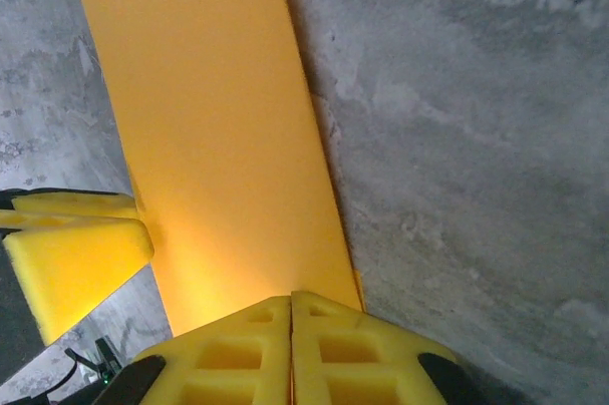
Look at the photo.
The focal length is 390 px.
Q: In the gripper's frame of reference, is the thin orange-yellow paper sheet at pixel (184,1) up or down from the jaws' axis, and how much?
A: Up 68mm.
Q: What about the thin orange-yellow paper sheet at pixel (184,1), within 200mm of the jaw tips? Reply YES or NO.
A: YES.
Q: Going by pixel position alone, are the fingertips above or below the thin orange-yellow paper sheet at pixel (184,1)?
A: Below.
